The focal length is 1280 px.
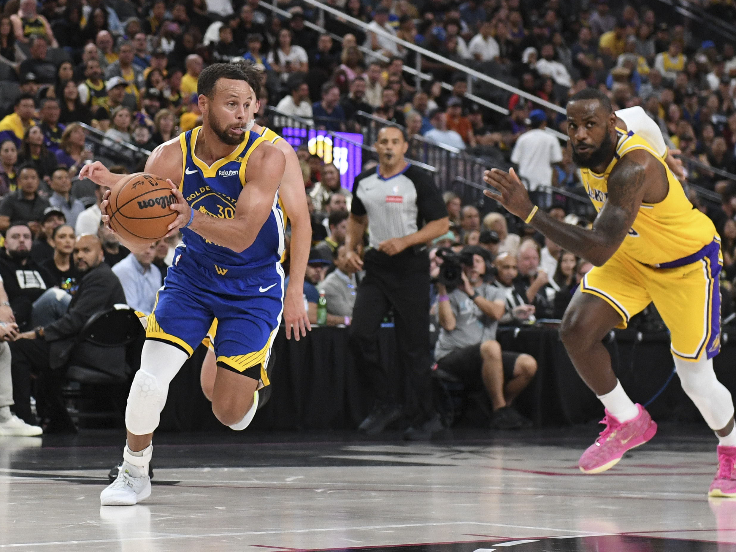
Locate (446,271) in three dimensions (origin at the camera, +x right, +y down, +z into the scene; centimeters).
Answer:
(69, -4, 1115)

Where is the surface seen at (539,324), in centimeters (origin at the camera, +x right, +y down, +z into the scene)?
(160, 46, 1193)

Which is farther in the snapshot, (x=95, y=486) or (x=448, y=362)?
(x=448, y=362)

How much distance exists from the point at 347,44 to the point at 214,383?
40.3ft

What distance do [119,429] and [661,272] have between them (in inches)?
214

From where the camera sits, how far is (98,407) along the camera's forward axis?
35.2 feet

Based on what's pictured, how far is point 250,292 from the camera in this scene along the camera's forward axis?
229 inches

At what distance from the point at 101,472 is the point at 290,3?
1297 centimetres

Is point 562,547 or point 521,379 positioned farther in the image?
point 521,379

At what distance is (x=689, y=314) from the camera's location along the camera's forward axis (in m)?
6.47

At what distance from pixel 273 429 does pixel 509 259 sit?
2934mm

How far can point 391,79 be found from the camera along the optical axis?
1750 cm

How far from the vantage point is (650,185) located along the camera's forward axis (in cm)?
631

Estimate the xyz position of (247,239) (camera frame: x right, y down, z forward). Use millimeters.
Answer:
(-507, -151, 5385)

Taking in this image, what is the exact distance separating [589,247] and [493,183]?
68 centimetres

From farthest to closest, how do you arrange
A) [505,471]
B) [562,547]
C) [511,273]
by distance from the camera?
1. [511,273]
2. [505,471]
3. [562,547]

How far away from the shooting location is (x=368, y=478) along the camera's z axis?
6.99 m

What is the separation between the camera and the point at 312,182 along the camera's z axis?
14832 millimetres

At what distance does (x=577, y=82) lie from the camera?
2051cm

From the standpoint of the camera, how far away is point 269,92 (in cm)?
1629

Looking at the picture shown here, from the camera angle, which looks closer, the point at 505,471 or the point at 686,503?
the point at 686,503

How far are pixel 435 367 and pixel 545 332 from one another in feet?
3.48

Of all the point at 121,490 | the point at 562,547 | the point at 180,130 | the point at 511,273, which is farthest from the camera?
the point at 180,130
